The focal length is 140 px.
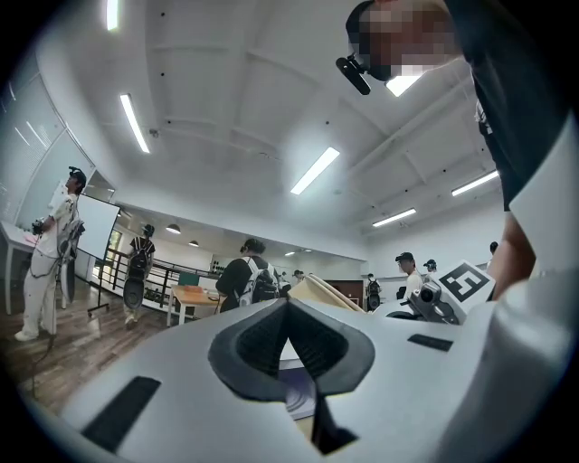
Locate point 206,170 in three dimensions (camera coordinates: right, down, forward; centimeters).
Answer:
(-217.1, -167.1, 322.5)

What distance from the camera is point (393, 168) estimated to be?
2482 millimetres

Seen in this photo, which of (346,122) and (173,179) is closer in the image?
(346,122)

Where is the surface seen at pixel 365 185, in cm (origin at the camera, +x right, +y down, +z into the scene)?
(204.4, -119.6, 316.3)

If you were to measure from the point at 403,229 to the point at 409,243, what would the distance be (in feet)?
1.869

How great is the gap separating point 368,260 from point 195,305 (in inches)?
224.67

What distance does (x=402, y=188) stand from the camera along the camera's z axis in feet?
9.461

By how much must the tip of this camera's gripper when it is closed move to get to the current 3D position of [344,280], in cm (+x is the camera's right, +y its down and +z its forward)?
(253.4, 212.2, 552.3)

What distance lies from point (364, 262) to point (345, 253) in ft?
4.389

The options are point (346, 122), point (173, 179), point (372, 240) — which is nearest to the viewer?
point (346, 122)

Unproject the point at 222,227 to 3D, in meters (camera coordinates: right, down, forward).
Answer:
(-1.550, -0.108, 3.098)

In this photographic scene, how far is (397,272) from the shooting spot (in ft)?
12.874

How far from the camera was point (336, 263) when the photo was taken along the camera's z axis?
6.003 meters

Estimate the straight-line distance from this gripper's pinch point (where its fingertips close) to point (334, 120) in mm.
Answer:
2846

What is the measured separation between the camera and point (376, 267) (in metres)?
4.643

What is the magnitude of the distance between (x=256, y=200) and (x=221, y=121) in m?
2.081

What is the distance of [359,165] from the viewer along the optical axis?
102.77 inches

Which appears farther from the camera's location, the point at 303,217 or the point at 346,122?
the point at 303,217

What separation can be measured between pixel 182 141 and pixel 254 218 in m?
2.639

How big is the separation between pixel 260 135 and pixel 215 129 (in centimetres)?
96.4

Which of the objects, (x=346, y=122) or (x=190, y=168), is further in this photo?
(x=190, y=168)

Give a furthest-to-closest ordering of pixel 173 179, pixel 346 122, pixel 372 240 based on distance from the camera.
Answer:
pixel 372 240 → pixel 173 179 → pixel 346 122

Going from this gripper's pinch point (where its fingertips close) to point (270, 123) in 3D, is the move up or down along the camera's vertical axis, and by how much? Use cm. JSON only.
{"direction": "up", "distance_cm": 209.3}

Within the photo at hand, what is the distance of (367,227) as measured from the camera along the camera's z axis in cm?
485.9

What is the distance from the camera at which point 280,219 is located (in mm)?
3832

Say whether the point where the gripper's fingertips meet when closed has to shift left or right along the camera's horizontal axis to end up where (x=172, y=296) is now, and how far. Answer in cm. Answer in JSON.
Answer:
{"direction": "left", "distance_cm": 203.0}

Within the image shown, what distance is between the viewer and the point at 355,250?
4.844m
